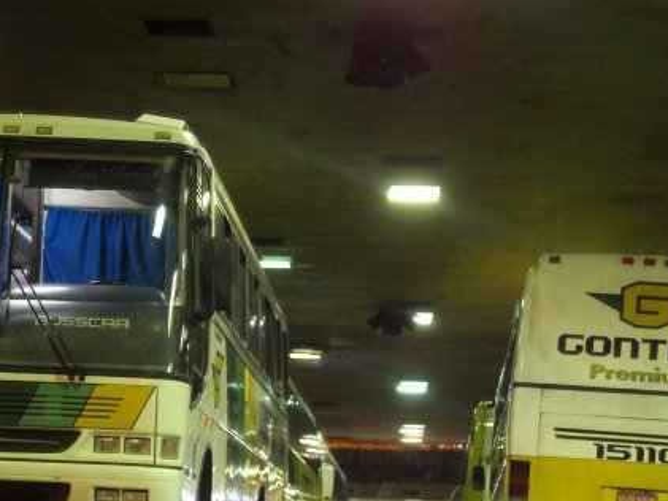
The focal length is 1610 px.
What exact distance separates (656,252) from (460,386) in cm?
1420

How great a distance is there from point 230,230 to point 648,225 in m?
10.1

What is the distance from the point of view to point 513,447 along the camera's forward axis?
1456 cm

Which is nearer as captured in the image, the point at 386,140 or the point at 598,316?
the point at 598,316

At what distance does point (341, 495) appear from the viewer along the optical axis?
30.1 m

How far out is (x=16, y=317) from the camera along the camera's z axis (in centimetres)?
1097

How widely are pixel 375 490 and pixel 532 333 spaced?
125ft

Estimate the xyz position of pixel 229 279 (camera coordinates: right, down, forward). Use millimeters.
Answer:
(-757, 212, 11619)

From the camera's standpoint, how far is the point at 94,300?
11054 millimetres

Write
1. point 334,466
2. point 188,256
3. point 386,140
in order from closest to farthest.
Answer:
point 188,256 → point 386,140 → point 334,466

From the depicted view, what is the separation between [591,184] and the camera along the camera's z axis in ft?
66.2

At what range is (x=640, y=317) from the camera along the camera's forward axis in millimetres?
14682

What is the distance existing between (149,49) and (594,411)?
5.51 m

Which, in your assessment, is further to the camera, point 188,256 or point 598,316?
point 598,316

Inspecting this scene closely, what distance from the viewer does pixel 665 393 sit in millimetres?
14511

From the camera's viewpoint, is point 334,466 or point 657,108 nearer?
point 657,108

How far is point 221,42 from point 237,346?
315cm

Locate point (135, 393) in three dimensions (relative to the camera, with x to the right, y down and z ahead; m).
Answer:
(-1.35, 0.97, 10.87)

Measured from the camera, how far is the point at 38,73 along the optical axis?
16.7 m

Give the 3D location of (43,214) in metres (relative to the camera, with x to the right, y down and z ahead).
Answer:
(-2.05, -0.25, 11.29)

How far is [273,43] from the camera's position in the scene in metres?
15.4

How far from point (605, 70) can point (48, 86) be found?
582cm

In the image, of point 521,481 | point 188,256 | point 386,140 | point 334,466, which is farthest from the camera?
point 334,466
